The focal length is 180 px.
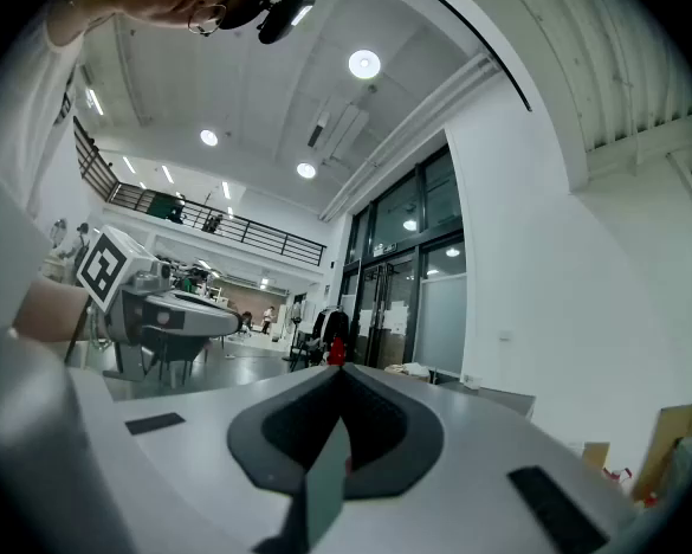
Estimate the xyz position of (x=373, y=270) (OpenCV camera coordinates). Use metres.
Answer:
(0.599, -0.143, 3.920)

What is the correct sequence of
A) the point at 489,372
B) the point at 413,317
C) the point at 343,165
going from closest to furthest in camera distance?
the point at 489,372 < the point at 413,317 < the point at 343,165

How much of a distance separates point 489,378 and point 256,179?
6.866 metres

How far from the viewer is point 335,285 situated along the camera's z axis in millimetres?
5027

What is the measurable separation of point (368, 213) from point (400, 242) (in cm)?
180.5

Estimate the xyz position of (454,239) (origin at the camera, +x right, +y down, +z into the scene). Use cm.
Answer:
(157.9, -54.4, 235.3)

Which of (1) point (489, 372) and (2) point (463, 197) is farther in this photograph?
(2) point (463, 197)

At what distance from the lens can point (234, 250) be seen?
16.125 feet

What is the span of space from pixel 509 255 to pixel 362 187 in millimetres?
3973

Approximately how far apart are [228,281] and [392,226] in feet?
22.505

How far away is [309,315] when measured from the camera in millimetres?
5740

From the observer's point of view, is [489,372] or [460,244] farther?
[460,244]

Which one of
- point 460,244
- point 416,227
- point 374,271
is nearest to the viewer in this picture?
point 460,244

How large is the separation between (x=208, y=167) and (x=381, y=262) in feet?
19.534

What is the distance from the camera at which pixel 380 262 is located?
3736 mm

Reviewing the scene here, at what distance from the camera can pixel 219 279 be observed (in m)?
6.696

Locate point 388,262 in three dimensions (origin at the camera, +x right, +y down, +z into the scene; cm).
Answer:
(84.6, -29.5, 350.6)

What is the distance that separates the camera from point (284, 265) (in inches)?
218.97

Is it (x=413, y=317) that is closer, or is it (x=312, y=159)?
(x=413, y=317)

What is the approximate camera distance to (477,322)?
4.920ft

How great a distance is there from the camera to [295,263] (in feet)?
18.411

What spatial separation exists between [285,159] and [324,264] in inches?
137.10

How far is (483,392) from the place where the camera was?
87.9 cm
